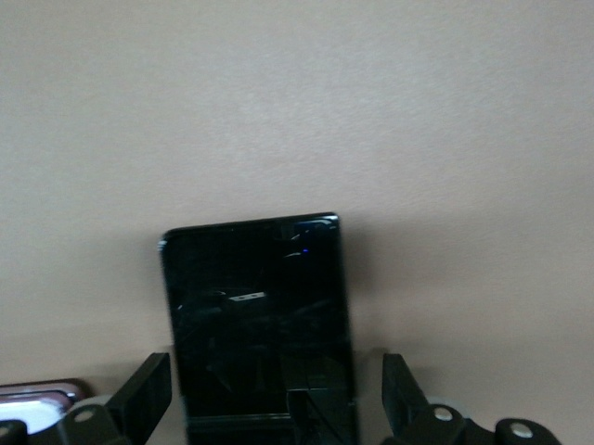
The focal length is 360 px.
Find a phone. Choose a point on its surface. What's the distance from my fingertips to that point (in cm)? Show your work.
Where the fingertips would meet: pixel (277, 362), depth ≈ 16.4 cm
Phone: pixel (256, 296), depth ≈ 13.2 cm
Ahead = object depth - fingertip depth = 13.2 - 16.4 = -3.2 cm
Right of the fingertips ≈ -0.5 cm
Down from the fingertips ≈ -3.7 cm
Straight-line distance = √(ahead² + right² + down²) = √((-3.2)² + (-0.5)² + (-3.7)²) = 4.9 cm
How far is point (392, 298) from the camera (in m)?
0.15
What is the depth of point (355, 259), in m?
0.15
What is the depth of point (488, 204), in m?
0.14
